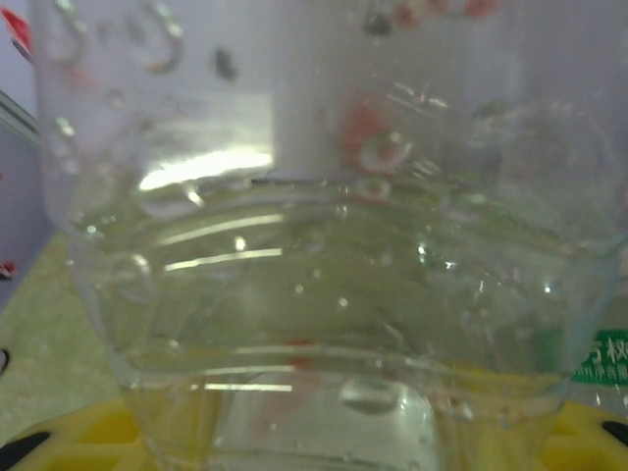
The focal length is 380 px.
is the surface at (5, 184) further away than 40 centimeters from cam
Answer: Yes
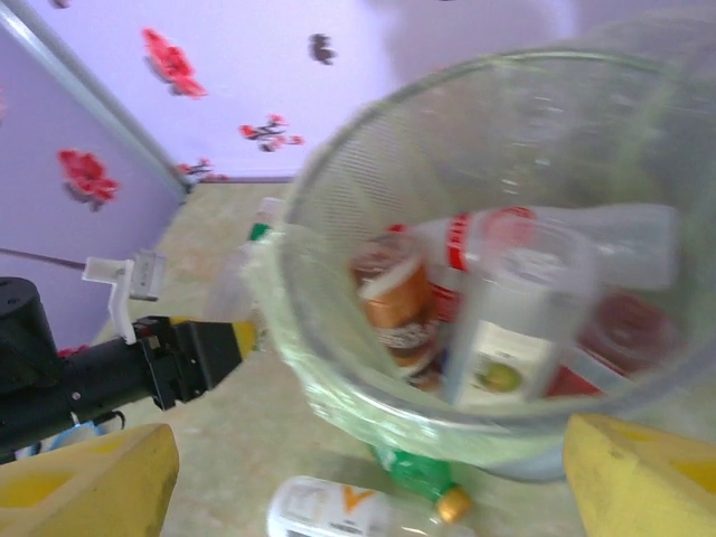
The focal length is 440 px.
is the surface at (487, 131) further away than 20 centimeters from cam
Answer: Yes
